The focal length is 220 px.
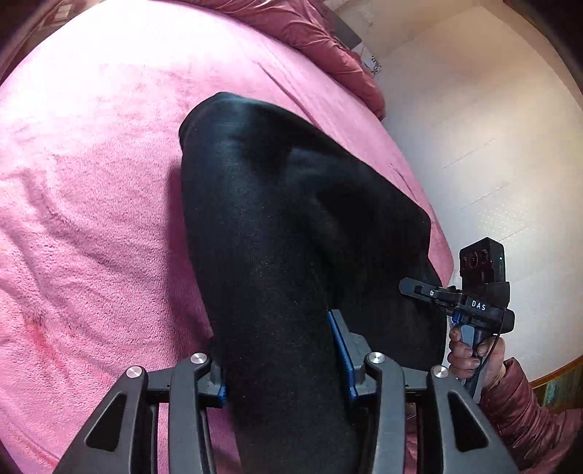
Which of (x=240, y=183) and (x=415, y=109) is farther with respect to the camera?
(x=415, y=109)

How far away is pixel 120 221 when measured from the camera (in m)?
0.112

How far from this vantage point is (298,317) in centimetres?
8.4

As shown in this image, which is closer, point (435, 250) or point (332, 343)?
point (332, 343)

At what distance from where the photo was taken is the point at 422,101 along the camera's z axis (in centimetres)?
150.9

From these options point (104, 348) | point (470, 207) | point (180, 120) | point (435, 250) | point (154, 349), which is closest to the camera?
point (104, 348)

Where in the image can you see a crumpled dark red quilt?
(328, 40)

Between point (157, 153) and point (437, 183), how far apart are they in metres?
1.950

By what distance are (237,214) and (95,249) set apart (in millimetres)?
93

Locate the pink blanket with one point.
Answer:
[91,182]

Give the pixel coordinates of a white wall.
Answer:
[492, 128]

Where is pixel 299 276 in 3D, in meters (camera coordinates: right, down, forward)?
(0.005, 0.009, 0.094)

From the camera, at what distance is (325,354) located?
0.269 feet

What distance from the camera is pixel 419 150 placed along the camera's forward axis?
1.583 meters

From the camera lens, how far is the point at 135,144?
13.2cm

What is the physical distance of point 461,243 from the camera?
4.457ft

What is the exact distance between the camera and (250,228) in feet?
0.296

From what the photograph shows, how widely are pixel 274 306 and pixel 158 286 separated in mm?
82

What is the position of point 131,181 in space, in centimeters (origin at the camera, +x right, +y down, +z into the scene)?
(-10.9, -5.1, 12.3)

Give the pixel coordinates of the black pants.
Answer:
[292, 219]

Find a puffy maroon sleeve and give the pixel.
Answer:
(521, 401)

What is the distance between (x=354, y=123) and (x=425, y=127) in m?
1.559
